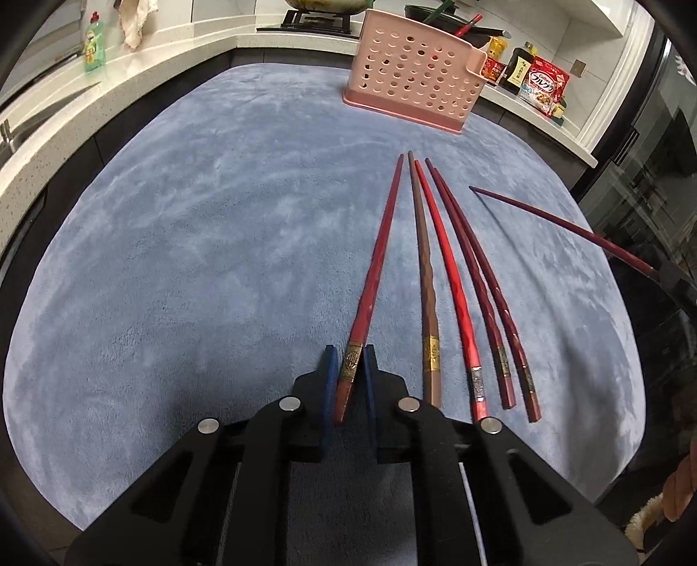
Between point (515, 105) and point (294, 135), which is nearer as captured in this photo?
point (294, 135)

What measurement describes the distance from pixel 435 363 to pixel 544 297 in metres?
0.141

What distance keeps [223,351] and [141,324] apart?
0.165ft

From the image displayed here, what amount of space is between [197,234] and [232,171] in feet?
0.218

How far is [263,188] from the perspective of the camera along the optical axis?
17.4cm

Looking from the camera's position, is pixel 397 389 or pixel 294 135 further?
pixel 294 135

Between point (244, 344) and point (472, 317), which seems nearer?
point (244, 344)

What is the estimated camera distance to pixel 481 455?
2.20 inches

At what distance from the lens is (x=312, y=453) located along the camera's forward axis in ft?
0.215

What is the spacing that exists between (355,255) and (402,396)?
9.6 centimetres

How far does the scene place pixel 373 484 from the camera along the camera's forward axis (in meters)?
0.096

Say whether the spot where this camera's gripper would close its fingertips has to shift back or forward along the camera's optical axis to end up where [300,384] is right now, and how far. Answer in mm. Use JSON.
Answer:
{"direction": "back", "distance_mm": 39}

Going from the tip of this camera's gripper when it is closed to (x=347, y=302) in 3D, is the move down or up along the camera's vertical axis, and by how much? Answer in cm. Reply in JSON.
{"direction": "up", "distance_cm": 2.4}

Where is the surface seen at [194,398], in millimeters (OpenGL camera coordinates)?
(-70, -53, -98)

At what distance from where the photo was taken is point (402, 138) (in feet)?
0.886

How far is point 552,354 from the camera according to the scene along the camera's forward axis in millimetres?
158

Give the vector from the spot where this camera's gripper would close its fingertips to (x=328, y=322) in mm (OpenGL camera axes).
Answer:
(-10, 14, -4)

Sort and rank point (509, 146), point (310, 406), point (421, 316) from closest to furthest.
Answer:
point (310, 406)
point (421, 316)
point (509, 146)

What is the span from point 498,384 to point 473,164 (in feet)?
0.866

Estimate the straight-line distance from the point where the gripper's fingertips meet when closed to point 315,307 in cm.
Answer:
2.9

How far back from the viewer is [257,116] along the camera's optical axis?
0.235 metres

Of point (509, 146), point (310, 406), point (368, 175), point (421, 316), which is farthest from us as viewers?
point (509, 146)

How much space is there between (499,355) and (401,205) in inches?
5.08

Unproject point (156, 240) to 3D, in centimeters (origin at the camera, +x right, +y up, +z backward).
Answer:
(-12.0, 2.6, -13.3)

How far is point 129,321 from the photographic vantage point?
0.105 metres

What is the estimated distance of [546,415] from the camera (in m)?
0.130

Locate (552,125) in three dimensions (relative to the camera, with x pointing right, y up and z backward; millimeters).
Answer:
(675, 524, -580)
